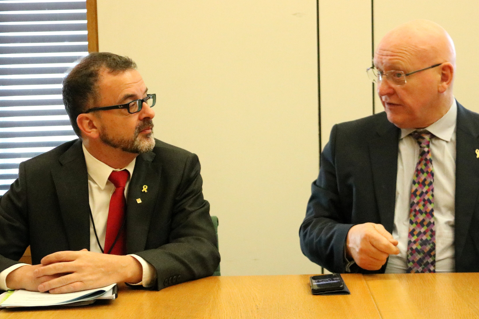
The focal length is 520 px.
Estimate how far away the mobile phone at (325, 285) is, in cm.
149.9
